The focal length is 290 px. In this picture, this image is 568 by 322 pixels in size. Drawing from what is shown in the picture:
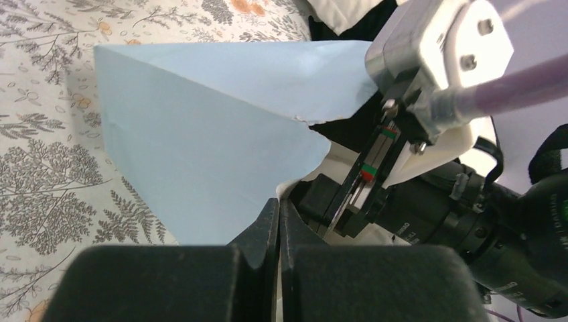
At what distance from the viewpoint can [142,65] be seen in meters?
0.223

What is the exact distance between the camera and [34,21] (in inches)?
12.05

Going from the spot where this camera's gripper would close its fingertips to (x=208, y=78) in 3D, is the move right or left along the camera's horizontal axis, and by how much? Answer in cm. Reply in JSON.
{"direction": "left", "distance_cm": 4.8}

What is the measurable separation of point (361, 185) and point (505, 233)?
7.8 cm

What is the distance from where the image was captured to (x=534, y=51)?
2.190ft

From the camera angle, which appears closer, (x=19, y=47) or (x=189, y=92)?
(x=189, y=92)

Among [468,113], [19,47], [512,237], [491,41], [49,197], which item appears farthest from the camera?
[19,47]

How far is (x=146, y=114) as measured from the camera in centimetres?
23.3

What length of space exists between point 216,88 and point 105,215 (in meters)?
0.204

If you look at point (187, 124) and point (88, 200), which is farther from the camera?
point (88, 200)

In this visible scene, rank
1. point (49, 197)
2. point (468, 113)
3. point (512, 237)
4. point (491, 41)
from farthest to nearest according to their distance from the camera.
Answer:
point (49, 197) > point (512, 237) > point (491, 41) > point (468, 113)

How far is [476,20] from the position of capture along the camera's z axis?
99 millimetres

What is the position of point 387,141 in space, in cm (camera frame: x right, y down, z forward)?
(5.1, -1.1, 14.3)

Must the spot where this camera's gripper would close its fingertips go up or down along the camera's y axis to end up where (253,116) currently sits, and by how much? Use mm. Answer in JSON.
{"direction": "up", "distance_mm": 45}

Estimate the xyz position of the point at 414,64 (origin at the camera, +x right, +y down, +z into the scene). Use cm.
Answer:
(4.3, -3.3, 9.4)

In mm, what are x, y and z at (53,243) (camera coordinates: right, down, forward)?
(-209, 71, 257)

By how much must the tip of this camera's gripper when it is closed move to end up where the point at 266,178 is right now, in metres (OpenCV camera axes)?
(-0.008, -0.011, 0.008)

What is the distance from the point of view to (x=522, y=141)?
0.698 metres

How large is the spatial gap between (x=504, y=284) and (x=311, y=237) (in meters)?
0.128

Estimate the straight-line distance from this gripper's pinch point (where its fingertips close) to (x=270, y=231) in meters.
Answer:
0.053

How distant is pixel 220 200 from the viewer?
0.616 ft

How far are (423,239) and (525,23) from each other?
80.3 cm

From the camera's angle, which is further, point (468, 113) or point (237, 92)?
point (237, 92)

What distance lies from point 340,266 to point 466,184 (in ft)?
0.487

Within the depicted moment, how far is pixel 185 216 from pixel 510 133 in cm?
81.8

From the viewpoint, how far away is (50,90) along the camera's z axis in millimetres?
294

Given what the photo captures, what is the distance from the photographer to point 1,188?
24.8cm
